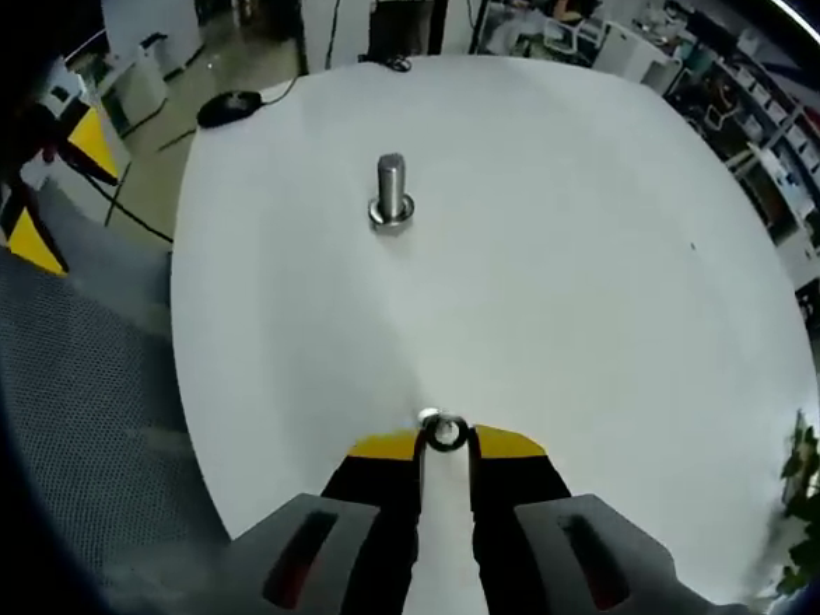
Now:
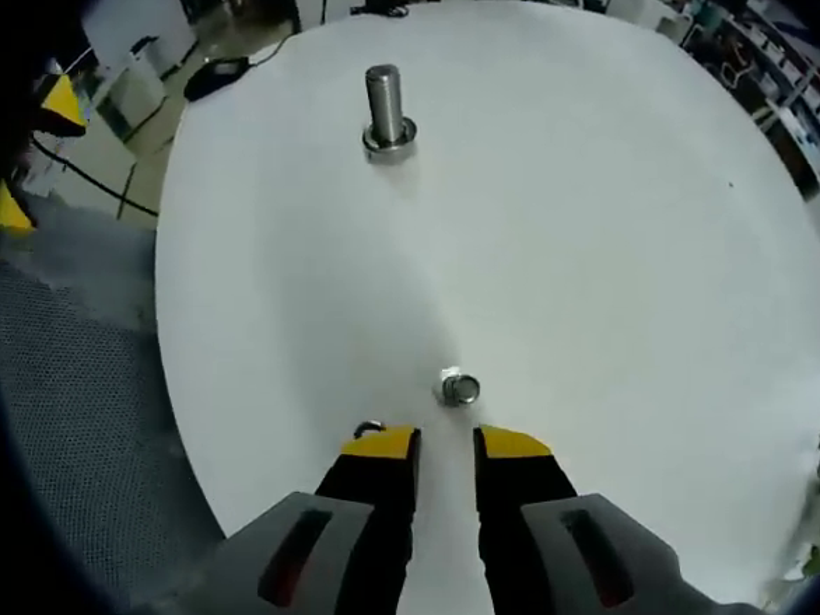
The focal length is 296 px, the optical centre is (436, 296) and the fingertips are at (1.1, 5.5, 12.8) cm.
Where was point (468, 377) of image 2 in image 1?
[440, 417]
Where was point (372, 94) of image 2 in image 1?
[382, 180]
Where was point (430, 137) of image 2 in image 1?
[425, 204]
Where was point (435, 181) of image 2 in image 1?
[427, 253]
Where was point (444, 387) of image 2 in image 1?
[423, 425]
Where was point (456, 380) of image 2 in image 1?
[434, 419]
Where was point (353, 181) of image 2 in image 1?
[358, 246]
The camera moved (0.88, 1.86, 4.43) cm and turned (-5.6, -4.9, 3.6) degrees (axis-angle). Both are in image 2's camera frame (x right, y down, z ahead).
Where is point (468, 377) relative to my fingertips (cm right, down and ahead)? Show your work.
Same point in image 1: (440, 417)
Lens distortion: small
Corrected for the turn = (440, 417) rotated by (5.6, 4.9, -3.6) degrees = (471, 384)
Disparity in y = 384 − 377 = 7 px, too small to triangulate
Depth ≈ 14.0 cm
Right of the camera = (x − centre x) × depth ÷ focal length = (468 − 436) × 14.0 ÷ 296 = 1.5 cm
Down from the camera = (y − centre y) × depth ÷ focal length = (377 − 296) × 14.0 ÷ 296 = 3.8 cm
From the fingertips = (right, down, depth) − fingertips = (1.5, 3.8, 14.0) − (1.1, 5.5, 12.8) = (0.4, -1.7, 1.2) cm
Would closing now pinch that exact spot? maybe
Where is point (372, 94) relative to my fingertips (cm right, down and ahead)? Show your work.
Same point in image 1: (382, 180)
Lens distortion: too large to triangulate
Depth ≈ 13.8 cm
Right of the camera ≈ -3.6 cm
Down from the camera ≈ -11.6 cm
From the fingertips = (right, down, depth) − fingertips = (-3.6, -11.6, 13.8) − (1.1, 5.5, 12.8) = (-4.7, -17.1, 1.0) cm
Would closing now pinch that exact spot? no
